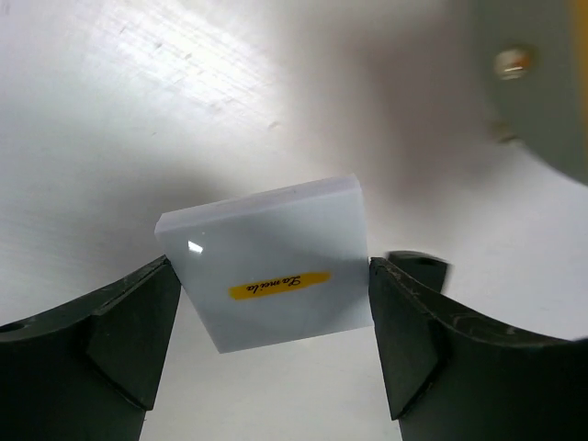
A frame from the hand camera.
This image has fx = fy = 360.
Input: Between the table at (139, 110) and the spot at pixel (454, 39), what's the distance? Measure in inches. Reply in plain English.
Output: Going straight from the table at (139, 110) to the spot at pixel (454, 39) covers 10.1 in.
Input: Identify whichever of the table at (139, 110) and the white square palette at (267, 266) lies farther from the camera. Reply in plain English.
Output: In this photo, of the table at (139, 110) and the white square palette at (267, 266), the more distant one is the table.
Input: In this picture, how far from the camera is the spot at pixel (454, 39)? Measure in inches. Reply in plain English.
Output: Relative to the camera, the spot at pixel (454, 39) sits at a depth of 11.7 in.
